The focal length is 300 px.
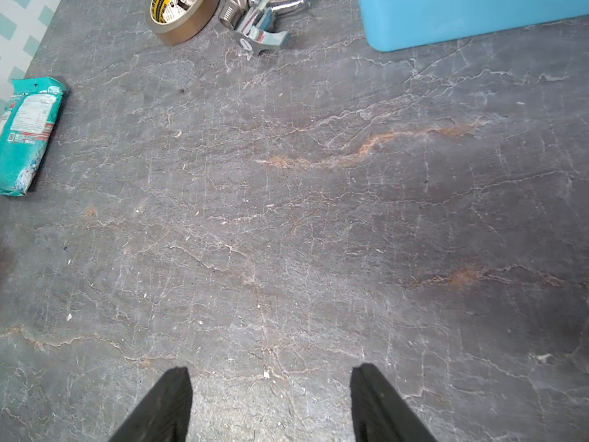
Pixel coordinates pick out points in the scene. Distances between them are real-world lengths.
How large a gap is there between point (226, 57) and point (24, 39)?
465 mm

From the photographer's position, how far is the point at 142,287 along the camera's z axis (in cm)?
29.1

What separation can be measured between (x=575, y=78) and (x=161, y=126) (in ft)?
1.188

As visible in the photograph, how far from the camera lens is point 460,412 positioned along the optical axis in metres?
0.194

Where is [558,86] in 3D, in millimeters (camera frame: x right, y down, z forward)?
(179, -85, 222)

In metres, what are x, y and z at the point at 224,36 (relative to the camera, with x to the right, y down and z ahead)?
(-0.081, -0.196, 0.337)

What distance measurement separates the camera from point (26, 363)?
1.037 feet

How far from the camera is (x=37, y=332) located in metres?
0.322

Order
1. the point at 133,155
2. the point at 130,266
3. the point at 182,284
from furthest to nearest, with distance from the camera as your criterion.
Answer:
the point at 133,155
the point at 130,266
the point at 182,284

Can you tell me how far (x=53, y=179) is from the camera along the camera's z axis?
379 mm

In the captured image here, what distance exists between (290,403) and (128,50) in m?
0.439

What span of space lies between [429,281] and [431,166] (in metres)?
0.079

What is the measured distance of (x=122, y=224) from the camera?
319 millimetres

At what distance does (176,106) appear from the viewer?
33.5 centimetres

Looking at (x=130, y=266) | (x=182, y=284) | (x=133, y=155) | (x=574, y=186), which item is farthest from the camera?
(x=133, y=155)

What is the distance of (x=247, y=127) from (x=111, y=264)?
0.655 ft

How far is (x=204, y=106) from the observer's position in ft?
1.056

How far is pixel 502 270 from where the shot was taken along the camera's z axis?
206 millimetres

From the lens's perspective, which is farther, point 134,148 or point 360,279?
point 134,148

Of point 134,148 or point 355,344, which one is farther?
point 134,148

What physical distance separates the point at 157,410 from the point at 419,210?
205mm

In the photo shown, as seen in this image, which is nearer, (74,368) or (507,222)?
(507,222)

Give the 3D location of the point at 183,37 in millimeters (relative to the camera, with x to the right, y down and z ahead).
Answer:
(-134, -205, 349)
